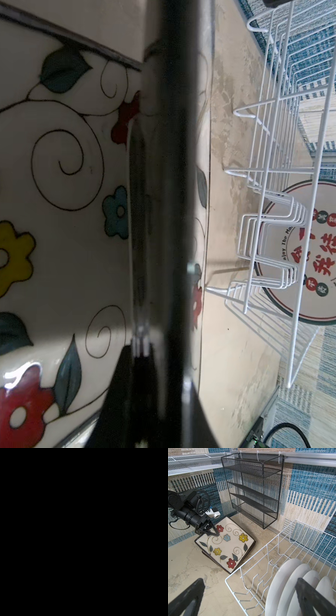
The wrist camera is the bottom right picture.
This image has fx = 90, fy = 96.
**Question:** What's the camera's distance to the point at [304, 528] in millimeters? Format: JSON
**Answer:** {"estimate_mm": 511}

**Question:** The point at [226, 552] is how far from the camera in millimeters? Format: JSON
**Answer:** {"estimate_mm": 462}

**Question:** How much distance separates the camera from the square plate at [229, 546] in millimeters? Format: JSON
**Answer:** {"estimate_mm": 476}

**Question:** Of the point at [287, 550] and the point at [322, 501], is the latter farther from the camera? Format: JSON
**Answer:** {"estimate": false}

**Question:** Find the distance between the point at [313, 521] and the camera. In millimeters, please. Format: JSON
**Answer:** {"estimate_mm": 465}

